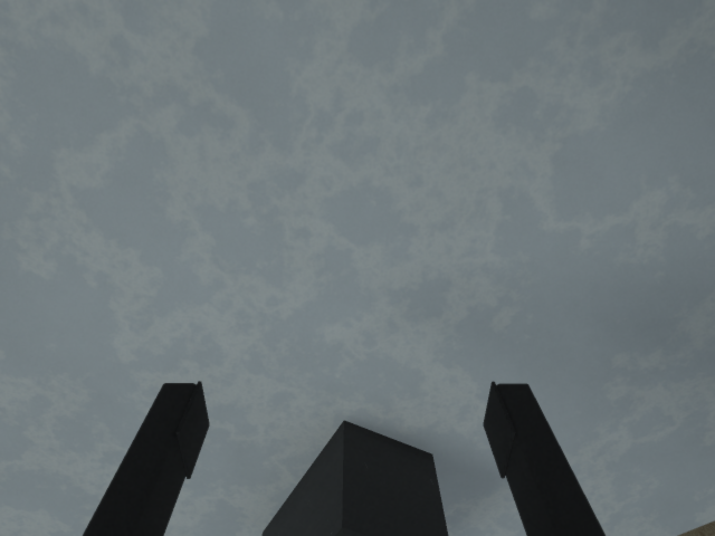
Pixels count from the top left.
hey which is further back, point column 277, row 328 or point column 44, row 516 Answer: Point column 44, row 516
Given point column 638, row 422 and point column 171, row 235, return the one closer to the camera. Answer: Point column 171, row 235
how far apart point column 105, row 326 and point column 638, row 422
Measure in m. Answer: 0.279 metres
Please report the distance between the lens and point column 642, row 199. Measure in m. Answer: 0.184 metres
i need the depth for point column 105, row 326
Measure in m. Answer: 0.210 metres
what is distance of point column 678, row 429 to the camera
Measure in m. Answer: 0.246 metres
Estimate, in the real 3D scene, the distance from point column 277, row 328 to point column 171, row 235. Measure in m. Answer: 0.063 metres
